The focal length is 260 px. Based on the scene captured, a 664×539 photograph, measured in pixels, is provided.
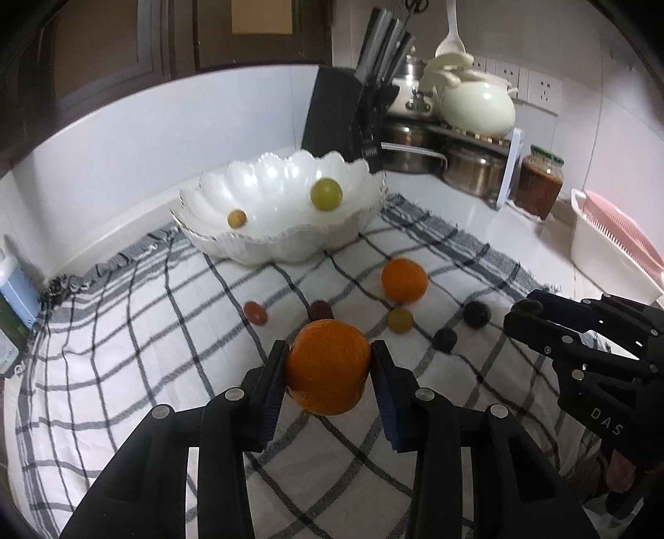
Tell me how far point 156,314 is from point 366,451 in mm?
244

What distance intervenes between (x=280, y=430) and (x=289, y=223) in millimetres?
262

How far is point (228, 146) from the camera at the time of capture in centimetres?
39.6

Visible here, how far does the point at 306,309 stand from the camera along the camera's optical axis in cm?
23.6

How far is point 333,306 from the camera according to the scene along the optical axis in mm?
238

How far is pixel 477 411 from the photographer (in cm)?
6.5

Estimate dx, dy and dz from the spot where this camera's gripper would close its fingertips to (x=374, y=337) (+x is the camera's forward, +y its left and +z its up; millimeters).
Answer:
(81, -39, -13)

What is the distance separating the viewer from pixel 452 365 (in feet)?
0.610

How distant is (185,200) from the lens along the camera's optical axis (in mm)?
295

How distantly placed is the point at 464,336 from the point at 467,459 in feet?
0.371

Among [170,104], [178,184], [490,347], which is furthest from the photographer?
[178,184]

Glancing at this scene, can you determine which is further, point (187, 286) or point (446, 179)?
point (446, 179)

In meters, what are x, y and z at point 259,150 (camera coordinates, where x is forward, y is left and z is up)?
(0.447, 0.138, 0.262)

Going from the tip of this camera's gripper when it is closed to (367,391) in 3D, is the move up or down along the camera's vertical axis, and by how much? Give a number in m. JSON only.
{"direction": "down", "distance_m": 0.047}

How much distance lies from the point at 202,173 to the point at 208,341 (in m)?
0.329

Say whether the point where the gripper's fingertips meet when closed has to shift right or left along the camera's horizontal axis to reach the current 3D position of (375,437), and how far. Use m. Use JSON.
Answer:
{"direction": "right", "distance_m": 0.032}

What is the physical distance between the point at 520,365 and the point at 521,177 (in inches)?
16.47

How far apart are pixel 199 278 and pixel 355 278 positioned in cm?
17.8

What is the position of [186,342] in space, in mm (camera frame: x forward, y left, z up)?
(208, 134, -57)

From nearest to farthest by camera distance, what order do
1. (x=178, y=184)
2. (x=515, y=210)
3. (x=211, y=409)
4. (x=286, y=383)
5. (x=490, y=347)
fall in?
(x=211, y=409), (x=286, y=383), (x=490, y=347), (x=178, y=184), (x=515, y=210)

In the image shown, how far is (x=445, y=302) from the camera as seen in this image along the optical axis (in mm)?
237

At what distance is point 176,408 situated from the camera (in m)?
0.159

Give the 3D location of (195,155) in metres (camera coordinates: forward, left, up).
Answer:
(0.360, 0.232, 0.220)

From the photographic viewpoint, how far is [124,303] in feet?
0.794

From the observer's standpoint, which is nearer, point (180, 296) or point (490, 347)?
point (490, 347)

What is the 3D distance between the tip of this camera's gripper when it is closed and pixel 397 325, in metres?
0.096

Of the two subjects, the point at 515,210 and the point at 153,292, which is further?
the point at 515,210
